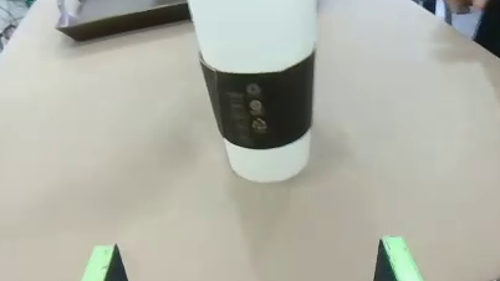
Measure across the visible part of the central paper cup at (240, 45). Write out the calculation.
Real size ≈ 7.2 cm
Endpoints: (198, 44), (316, 48)
Size in the image = √((316 − 198)² + (48 − 44)²) = 118 px
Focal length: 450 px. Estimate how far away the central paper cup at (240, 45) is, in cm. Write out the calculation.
Distance = focal length × real size / size in the image = 450 × 7.2 / 118 = 27.5 cm
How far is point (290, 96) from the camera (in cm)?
27.6
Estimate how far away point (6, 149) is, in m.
0.357
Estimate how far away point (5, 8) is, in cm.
235.3
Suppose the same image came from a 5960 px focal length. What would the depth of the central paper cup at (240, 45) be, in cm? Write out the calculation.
Distance = focal length × real size / size in the image = 5960 × 7.2 / 118 = 363.7 cm
